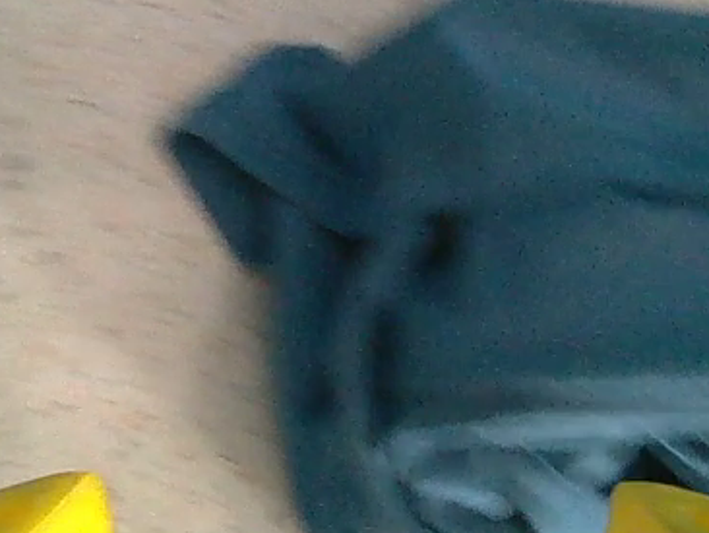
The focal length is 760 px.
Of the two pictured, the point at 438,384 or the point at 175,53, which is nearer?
the point at 438,384

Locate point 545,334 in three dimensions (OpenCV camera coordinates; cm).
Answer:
(3.9, 1.4, 15.6)

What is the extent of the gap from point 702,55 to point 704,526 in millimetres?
142

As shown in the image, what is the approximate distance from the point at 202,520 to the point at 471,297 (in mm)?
104

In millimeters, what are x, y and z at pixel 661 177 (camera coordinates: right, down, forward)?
(67, -19, 164)

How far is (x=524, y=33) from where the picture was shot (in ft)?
0.627

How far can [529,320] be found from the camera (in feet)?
0.518

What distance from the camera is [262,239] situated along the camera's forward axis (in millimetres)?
233

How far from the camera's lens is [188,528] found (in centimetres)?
20.9

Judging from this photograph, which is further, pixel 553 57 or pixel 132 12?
pixel 132 12

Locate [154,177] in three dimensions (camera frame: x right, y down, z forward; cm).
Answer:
(-6.0, -2.7, 22.4)

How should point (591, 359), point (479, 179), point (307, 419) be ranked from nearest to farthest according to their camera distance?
point (591, 359) < point (479, 179) < point (307, 419)

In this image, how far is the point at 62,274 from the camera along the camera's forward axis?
20.7cm

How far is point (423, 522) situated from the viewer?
0.581 feet

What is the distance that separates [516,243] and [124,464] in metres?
0.120

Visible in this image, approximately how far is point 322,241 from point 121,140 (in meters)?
0.067

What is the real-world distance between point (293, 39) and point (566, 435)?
0.163 metres

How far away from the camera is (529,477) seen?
0.165 meters

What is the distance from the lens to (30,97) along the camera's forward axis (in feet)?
0.694

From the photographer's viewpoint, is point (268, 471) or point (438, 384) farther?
point (268, 471)

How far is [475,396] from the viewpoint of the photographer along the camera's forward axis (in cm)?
15.8

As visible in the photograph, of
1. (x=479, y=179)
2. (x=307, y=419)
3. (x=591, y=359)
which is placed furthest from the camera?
(x=307, y=419)

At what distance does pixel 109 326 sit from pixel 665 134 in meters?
0.152
